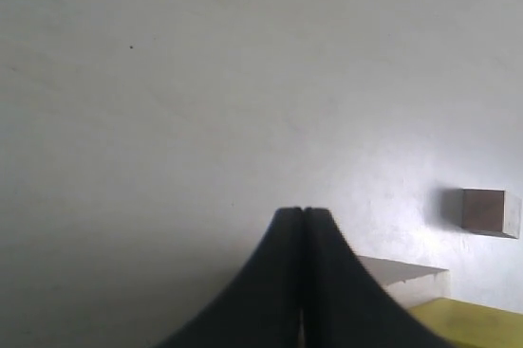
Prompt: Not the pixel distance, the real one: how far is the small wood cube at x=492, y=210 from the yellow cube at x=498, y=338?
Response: approx 0.267m

